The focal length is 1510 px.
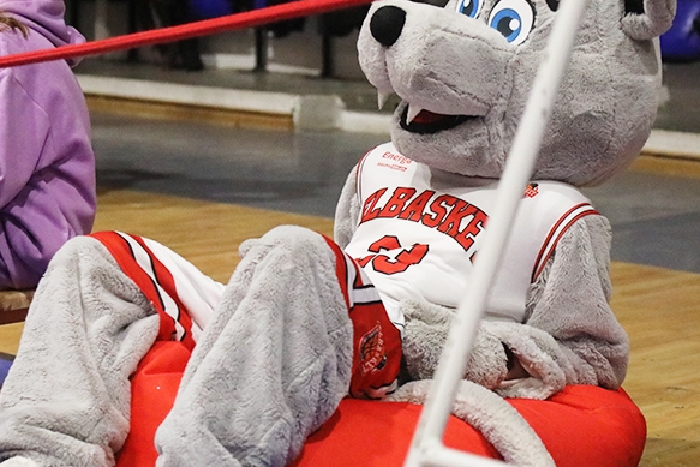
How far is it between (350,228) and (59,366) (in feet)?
2.08

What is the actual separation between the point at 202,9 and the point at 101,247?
649 cm

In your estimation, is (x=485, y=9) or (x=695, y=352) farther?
(x=695, y=352)

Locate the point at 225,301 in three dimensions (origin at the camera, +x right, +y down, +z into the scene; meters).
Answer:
(-0.16, 0.09, 1.93)

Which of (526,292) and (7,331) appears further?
(7,331)

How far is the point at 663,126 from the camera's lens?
247 inches

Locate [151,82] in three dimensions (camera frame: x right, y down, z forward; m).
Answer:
(-1.08, -0.82, 8.26)

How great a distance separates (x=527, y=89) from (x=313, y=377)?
0.61 m

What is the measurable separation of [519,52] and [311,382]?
0.64 m

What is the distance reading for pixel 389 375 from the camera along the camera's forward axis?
2105mm

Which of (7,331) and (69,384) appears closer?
(69,384)

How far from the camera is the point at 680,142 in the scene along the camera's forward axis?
20.0 feet

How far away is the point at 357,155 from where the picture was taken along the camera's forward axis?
630 centimetres

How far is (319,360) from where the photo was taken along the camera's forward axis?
6.33 ft

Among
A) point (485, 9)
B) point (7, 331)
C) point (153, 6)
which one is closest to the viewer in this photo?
point (485, 9)

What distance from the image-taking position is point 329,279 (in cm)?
195

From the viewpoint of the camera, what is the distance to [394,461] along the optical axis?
2.00 metres

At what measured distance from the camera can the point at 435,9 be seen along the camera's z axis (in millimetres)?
2185

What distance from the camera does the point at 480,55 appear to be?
7.22 ft

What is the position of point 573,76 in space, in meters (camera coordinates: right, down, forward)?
(0.33, -0.24, 2.26)

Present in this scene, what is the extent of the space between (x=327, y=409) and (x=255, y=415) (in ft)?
0.47

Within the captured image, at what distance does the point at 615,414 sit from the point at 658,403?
681 millimetres

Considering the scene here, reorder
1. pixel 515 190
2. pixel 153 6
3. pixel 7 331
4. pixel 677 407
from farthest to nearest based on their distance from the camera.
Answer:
pixel 153 6 > pixel 7 331 > pixel 677 407 > pixel 515 190
